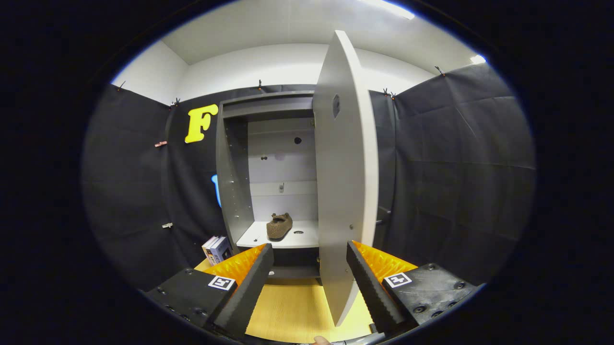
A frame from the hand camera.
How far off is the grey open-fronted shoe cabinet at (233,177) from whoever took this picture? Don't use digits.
fifty-eight centimetres
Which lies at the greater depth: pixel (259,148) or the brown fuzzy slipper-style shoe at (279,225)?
pixel (259,148)
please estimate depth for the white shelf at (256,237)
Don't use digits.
fifty-six centimetres
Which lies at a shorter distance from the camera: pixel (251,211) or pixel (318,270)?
pixel (318,270)
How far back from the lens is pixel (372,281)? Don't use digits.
seven centimetres
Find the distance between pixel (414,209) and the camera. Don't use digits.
ninety centimetres
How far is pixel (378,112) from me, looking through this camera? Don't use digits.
one hundred centimetres
